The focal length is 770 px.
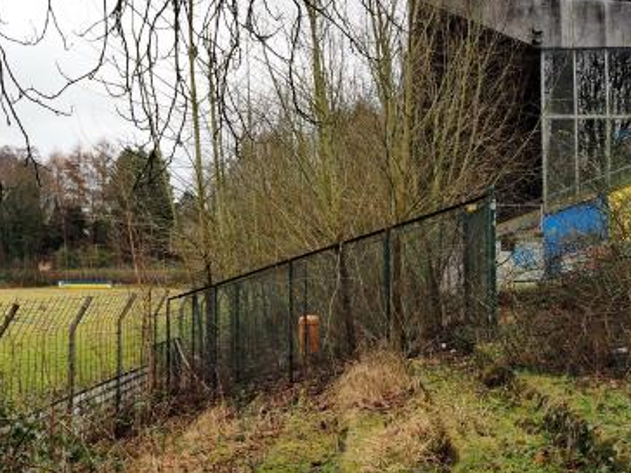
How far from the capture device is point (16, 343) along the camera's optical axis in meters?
7.44

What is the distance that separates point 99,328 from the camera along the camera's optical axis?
383 inches

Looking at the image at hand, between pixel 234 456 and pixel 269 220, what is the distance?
23.4 ft

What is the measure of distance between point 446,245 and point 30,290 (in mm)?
38040

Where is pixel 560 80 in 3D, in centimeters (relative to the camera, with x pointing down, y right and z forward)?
(-322, 506, 1586)

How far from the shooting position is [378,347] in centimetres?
921

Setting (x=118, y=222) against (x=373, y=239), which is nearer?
(x=373, y=239)

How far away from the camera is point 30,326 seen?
7821 millimetres

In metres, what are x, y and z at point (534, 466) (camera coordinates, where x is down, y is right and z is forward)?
(1.29, 1.23, 4.28)

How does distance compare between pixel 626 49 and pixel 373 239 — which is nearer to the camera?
pixel 373 239

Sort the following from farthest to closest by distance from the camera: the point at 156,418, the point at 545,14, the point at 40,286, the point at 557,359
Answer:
1. the point at 40,286
2. the point at 545,14
3. the point at 156,418
4. the point at 557,359

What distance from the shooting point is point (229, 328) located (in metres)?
11.8

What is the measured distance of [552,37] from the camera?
15329 millimetres

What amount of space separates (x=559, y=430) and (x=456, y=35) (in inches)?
289

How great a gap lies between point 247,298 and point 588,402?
7.31 meters

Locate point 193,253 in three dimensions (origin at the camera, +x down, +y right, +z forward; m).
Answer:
(0.32, -2.27, 14.26)

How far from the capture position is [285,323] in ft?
36.6

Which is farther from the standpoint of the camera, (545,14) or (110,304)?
(545,14)

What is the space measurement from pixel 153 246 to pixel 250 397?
4916 mm

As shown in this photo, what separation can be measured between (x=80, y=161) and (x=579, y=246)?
692 cm

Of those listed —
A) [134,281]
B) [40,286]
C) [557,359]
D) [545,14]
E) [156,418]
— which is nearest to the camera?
[557,359]

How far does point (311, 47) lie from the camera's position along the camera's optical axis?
10209mm

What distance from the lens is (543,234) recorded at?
8.78 metres
